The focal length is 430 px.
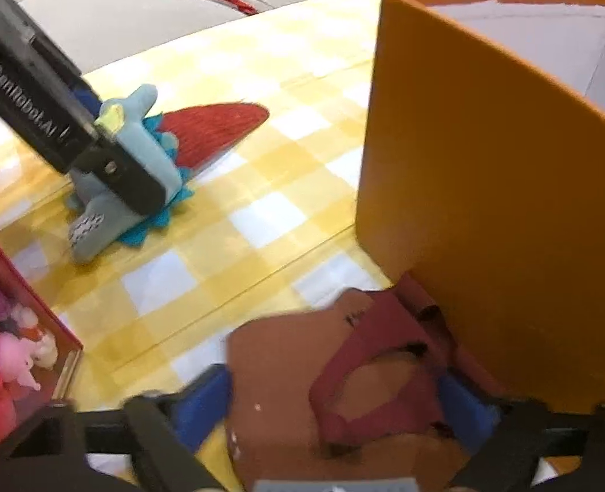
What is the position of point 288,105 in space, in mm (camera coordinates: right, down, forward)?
(-10, -89, 262)

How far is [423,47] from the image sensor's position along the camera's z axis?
0.334ft

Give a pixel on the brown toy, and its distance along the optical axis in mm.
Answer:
(343, 403), 135 mm

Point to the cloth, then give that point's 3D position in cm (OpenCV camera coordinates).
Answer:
[256,232], at (-2.1, -0.6, 19.4)

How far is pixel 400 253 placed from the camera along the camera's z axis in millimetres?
158

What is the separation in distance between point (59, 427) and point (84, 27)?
18.78 inches

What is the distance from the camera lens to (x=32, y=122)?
0.124 meters

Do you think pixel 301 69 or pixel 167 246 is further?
pixel 301 69

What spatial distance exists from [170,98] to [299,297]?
18.5 cm

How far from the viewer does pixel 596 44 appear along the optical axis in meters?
0.178

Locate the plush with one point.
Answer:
[141,153]

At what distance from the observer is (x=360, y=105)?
26.1 centimetres

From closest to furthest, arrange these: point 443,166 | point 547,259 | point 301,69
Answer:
point 547,259 → point 443,166 → point 301,69

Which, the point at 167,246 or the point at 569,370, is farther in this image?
the point at 167,246

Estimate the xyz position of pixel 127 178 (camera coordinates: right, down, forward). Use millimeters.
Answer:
(-72, -28, 165)

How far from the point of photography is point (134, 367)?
0.153 meters

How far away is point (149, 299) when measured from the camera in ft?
0.566

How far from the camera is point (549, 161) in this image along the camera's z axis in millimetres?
82

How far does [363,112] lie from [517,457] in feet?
0.738

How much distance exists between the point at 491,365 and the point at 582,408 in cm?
3.8
